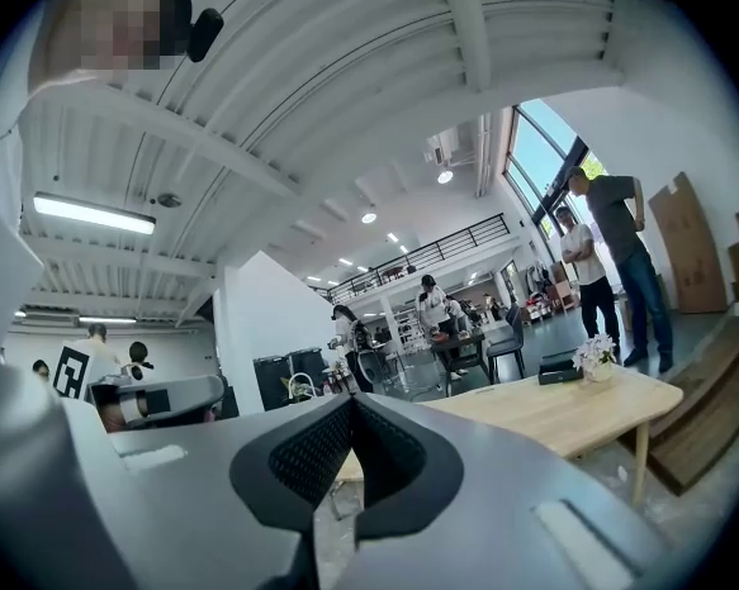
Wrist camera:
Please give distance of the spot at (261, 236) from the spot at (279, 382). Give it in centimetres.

206.8 centimetres

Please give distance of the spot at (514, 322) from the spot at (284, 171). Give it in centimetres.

269.7 centimetres

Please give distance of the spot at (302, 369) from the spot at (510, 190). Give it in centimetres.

729.7 centimetres

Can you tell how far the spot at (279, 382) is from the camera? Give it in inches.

99.1 inches

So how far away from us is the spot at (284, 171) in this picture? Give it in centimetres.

153.3 centimetres

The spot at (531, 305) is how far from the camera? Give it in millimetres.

4470 millimetres

